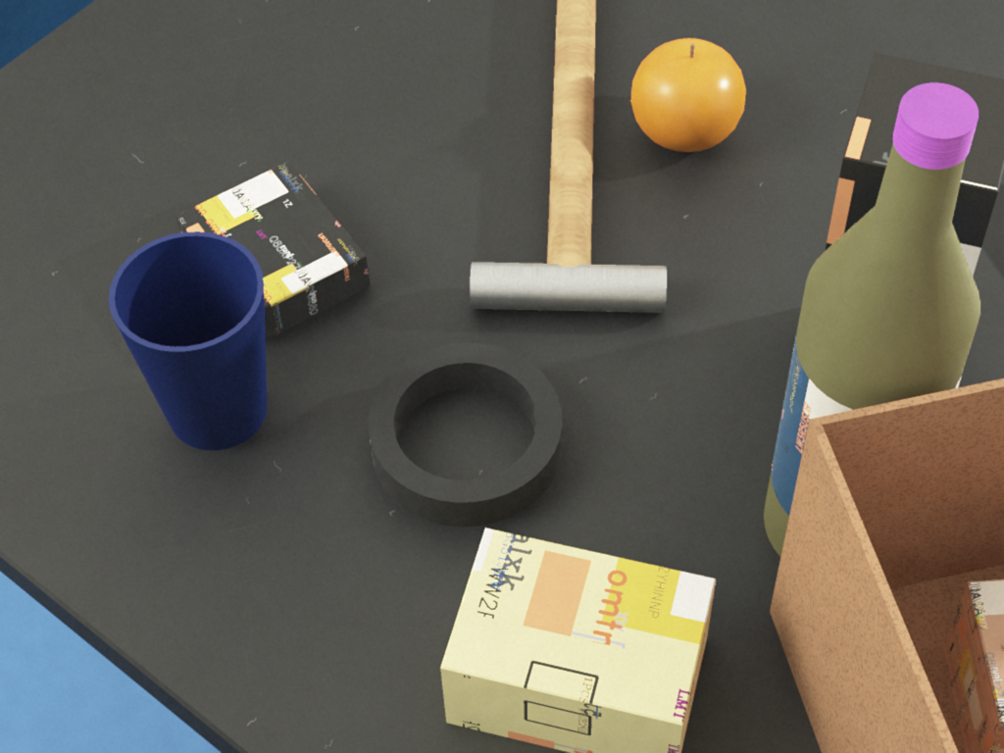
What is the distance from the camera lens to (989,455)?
809 millimetres

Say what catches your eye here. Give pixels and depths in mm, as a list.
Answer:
- box [576, 648]: 816 mm

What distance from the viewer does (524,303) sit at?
995 mm

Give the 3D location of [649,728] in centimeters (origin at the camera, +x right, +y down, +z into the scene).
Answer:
(6.7, 16.1, 80.5)

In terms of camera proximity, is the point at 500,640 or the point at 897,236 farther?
the point at 500,640

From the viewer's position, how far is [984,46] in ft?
3.706

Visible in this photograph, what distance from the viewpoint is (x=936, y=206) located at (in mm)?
703

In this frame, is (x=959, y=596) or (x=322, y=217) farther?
(x=322, y=217)

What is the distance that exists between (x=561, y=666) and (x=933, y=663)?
195 millimetres

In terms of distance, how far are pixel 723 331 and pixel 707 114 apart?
0.134 metres

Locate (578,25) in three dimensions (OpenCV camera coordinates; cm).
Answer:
(4.8, -22.1, 111.2)

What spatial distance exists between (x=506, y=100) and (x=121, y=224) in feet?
0.823

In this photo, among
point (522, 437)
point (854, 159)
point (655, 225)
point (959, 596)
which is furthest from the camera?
point (655, 225)

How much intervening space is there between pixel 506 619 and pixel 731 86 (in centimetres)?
38.0

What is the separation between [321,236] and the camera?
1.009 metres

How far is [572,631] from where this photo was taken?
0.821m

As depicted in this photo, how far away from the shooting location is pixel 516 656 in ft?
2.672

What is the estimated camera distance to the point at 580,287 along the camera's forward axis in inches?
38.94
